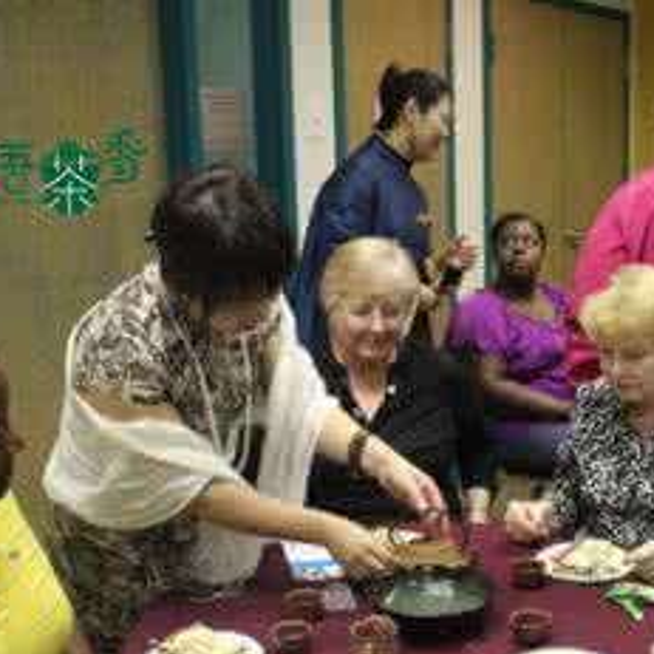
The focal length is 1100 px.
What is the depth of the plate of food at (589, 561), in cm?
213.1
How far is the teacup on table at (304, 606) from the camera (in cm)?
190.5
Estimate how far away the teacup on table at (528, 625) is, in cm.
179.2
